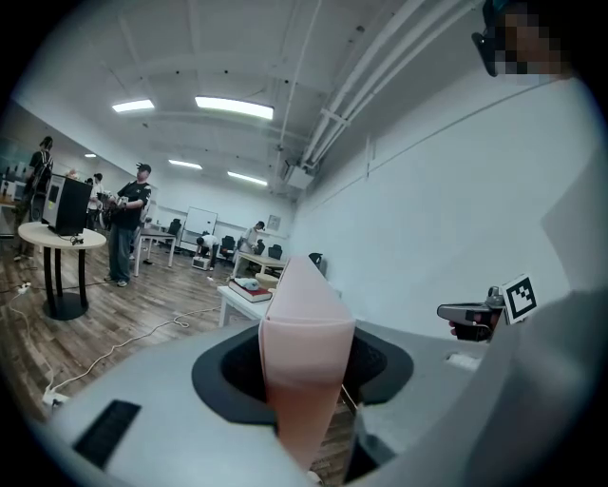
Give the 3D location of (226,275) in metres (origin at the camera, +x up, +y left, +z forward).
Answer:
(-0.894, 2.139, 3.682)

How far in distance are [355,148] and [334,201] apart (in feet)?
2.97

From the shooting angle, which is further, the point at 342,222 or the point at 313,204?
the point at 313,204

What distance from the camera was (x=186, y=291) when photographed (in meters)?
2.00

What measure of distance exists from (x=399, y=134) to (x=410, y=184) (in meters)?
0.69

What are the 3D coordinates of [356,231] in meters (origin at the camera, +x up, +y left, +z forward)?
(0.126, -0.572, 1.485)

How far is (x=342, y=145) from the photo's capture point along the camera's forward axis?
2484 mm

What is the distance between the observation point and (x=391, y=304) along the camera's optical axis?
84.1 centimetres

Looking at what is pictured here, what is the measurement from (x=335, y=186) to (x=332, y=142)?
73.6 cm

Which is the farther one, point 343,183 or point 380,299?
point 343,183

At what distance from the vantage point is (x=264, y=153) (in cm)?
363.5

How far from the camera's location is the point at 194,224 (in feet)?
15.71

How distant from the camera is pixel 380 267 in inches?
41.14

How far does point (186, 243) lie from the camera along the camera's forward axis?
4774mm

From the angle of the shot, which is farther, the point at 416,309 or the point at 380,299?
the point at 380,299

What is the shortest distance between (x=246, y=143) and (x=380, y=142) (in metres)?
3.43

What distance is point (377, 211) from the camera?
1224 mm
